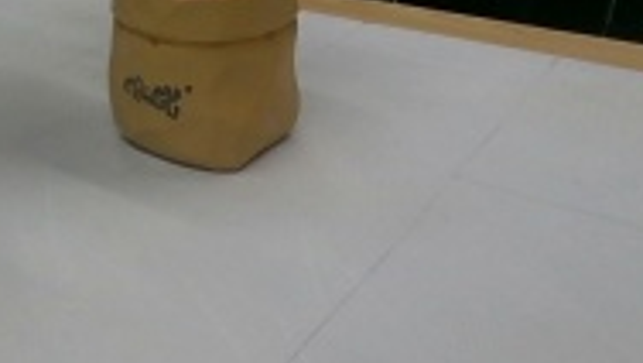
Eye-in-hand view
Q1. How far does the camera sit from the point at (234, 303)? Report lengths in inches. Format: JSON
A1. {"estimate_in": 9.6}

Q2. Need depth of the point at (494, 70) from the camera. Report lengths in inches. Format: JSON
A2. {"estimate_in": 16.1}

Q3. What's the range from the camera to the point at (470, 97)? Report lengths in inches. Format: JSON
A3. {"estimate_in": 15.0}

Q4. Between the point at (66, 18) and the point at (367, 176), which is at greater depth? Format: JSON
A4. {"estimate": "point at (66, 18)"}

